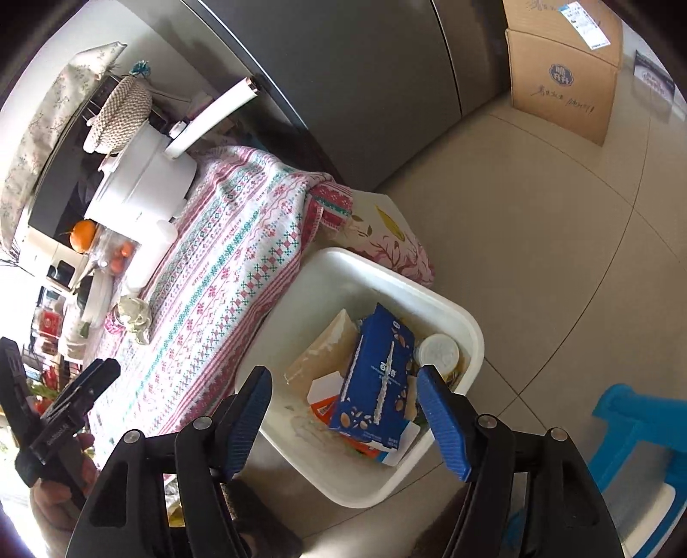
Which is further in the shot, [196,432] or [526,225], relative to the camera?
[526,225]

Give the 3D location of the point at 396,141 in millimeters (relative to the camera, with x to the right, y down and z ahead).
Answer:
(115, -361, 508)

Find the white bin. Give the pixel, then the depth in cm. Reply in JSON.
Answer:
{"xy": [430, 301], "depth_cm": 23.6}

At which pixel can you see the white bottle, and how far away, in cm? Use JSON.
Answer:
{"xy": [438, 354], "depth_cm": 31.0}

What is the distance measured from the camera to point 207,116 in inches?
12.28

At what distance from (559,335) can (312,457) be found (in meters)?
0.466

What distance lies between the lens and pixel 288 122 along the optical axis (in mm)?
428

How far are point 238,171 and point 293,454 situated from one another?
1.338ft

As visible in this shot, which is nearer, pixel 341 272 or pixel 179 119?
pixel 341 272

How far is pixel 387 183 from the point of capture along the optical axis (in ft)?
2.061

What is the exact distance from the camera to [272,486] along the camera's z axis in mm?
505

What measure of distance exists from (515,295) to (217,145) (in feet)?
2.517

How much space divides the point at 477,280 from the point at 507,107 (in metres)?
0.646

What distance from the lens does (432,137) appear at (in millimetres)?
555

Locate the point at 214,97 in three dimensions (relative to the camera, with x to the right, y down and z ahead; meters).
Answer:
(-0.369, -0.578, 0.509)

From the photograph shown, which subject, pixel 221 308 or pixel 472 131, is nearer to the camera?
pixel 221 308

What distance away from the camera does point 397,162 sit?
556mm

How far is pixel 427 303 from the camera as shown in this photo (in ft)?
0.802

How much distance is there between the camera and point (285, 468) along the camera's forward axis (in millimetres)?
508
